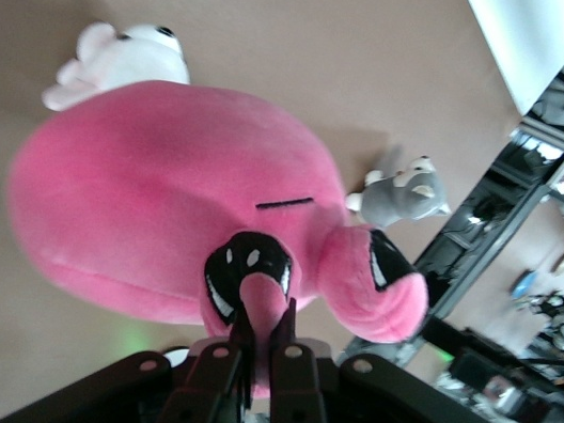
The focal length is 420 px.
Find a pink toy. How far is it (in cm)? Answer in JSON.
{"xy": [172, 202], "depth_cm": 18.5}
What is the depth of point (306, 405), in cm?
8.9
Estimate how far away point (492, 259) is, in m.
1.79
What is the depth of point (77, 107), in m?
0.20
